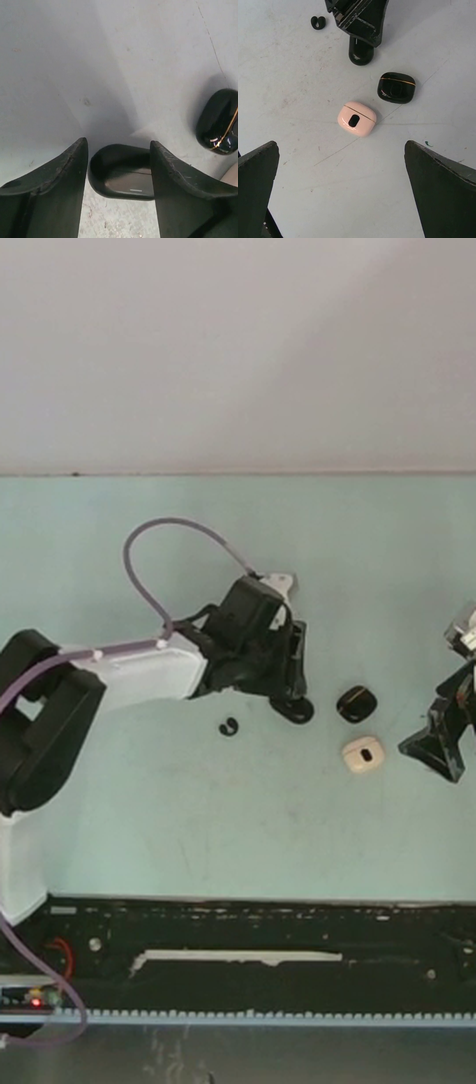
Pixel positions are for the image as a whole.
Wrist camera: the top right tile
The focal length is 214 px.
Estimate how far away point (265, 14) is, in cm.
39.1
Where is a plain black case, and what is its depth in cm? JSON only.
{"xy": [361, 53], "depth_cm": 32.7}
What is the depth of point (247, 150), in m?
0.342
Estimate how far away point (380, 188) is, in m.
0.304
